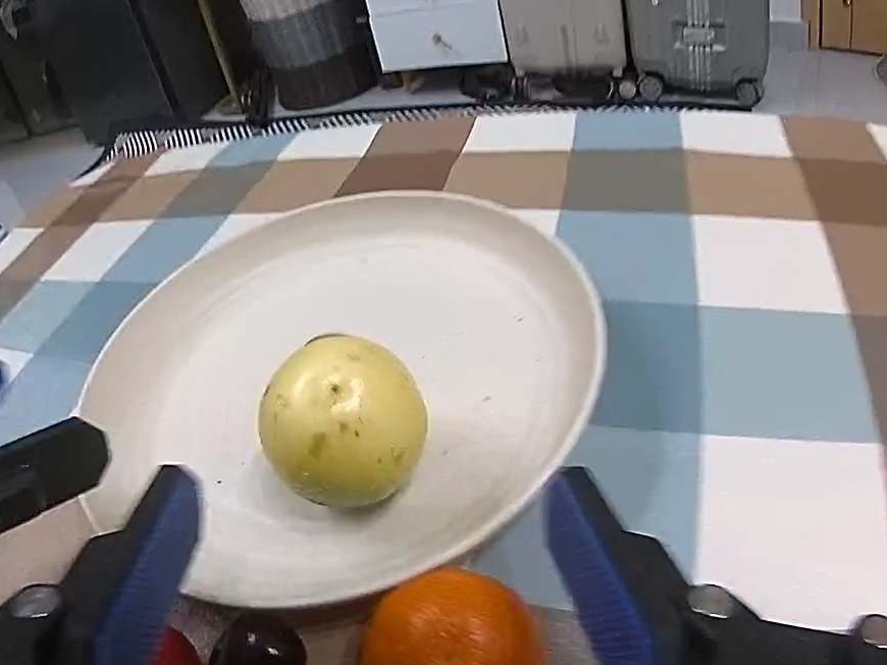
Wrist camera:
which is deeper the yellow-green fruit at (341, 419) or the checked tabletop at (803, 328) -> the checked tabletop
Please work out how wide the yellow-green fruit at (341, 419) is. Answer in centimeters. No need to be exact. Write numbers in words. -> five centimetres
